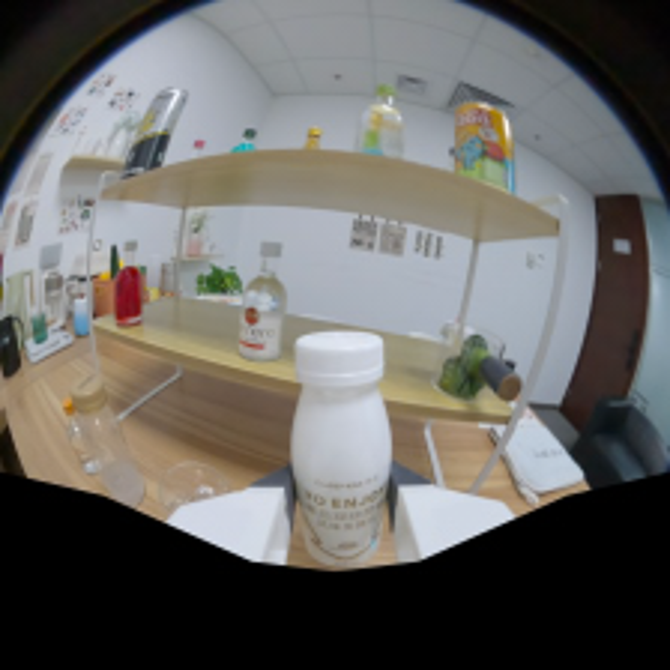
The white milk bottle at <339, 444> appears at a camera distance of 3.5 in.
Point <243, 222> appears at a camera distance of 77.3 in.
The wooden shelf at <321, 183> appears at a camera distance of 8.0 in.
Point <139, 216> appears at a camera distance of 34.8 in.
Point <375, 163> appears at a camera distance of 5.6 in.
